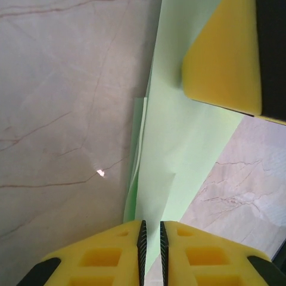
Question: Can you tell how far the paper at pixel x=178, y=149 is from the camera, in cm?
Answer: 10.9

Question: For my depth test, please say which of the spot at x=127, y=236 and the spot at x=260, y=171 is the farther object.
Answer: spot at x=260, y=171

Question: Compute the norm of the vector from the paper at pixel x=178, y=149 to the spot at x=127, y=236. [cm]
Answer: 4.9

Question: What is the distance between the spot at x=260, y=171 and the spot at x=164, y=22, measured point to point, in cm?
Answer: 15.8

